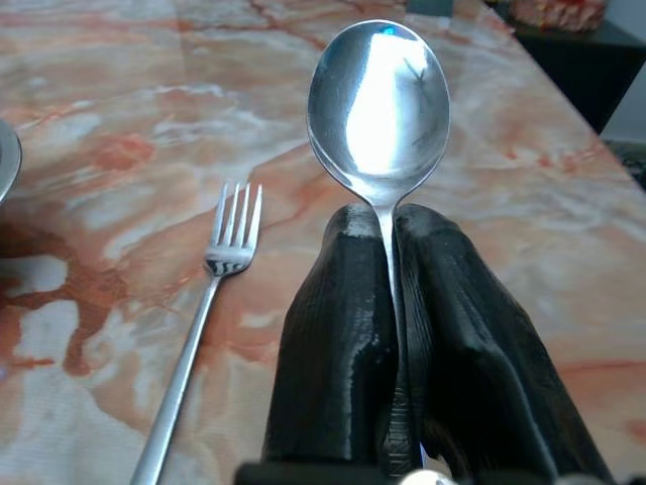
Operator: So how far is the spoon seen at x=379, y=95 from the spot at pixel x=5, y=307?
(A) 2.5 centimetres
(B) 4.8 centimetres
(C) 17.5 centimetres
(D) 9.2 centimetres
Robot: C
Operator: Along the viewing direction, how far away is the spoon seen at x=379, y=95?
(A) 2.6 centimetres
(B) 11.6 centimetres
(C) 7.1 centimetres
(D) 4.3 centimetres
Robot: B
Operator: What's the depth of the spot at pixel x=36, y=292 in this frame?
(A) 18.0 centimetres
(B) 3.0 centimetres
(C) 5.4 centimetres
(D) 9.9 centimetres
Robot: A
